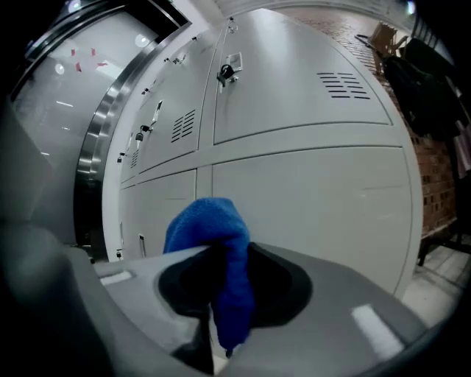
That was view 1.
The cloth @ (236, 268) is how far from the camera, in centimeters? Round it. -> 9
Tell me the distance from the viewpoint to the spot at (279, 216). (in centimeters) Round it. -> 11
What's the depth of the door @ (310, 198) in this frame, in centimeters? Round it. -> 10
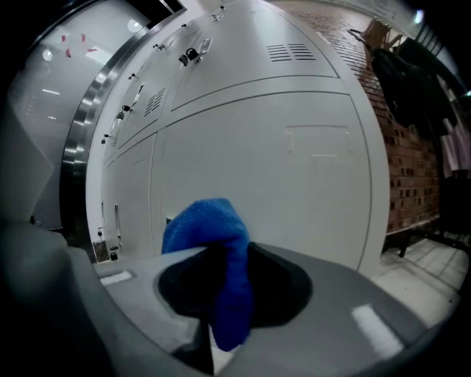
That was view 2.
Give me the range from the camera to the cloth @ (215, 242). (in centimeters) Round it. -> 9
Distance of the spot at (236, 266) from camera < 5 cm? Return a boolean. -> False
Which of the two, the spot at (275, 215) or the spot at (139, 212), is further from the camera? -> spot at (139, 212)
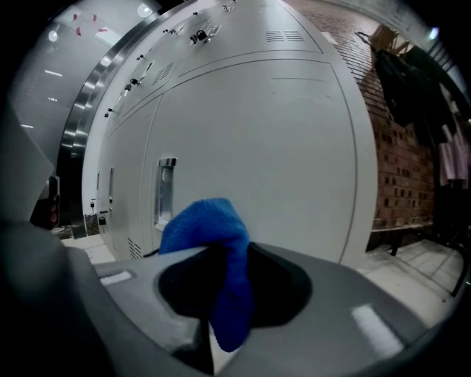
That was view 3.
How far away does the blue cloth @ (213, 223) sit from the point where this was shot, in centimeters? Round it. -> 9
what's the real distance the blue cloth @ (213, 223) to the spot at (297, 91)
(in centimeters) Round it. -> 16
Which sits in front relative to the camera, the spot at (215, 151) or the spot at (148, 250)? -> spot at (215, 151)
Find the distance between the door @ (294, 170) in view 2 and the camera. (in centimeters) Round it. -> 9
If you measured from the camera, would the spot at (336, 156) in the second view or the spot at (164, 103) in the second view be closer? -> spot at (336, 156) in the second view
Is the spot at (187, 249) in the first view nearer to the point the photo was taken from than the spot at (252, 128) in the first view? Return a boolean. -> True
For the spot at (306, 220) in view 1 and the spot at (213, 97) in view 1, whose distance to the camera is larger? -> spot at (213, 97) in view 1
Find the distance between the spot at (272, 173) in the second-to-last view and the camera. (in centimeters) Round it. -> 10
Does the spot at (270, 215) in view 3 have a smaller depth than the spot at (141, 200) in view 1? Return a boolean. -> True
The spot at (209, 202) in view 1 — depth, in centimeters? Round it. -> 9
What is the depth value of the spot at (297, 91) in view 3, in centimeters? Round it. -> 9
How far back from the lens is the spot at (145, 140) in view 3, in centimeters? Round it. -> 17
